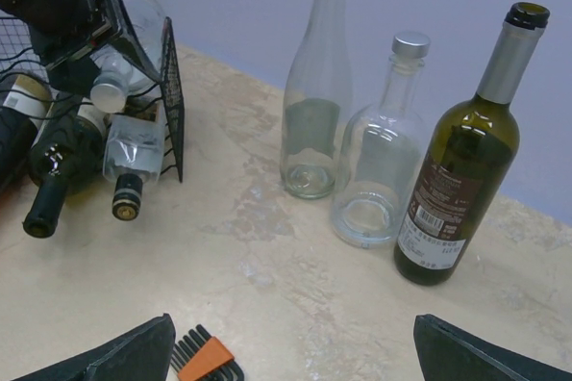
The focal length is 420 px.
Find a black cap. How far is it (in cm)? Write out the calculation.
Position in the image: (526, 15)
Opposite edges: (509, 12), (547, 19)
Apparent size = √((547 − 509)² + (19 − 12)²) = 39 px
Actual size ≈ 2.6 cm
Depth = focal length × actual size ÷ apparent size = 420 × 2.6 ÷ 39 = 28.0 cm
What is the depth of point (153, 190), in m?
0.562
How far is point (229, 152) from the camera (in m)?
0.632
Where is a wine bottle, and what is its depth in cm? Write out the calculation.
Position in the image: (475, 138)
Opposite edges: (438, 125), (511, 160)
Apparent size = √((511 − 438)² + (160 − 125)²) = 81 px
Actual size ≈ 6.9 cm
Depth = focal length × actual size ÷ apparent size = 420 × 6.9 ÷ 81 = 35.8 cm
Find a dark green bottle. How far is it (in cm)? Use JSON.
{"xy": [70, 143], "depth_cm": 49.9}
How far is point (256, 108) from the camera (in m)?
0.725
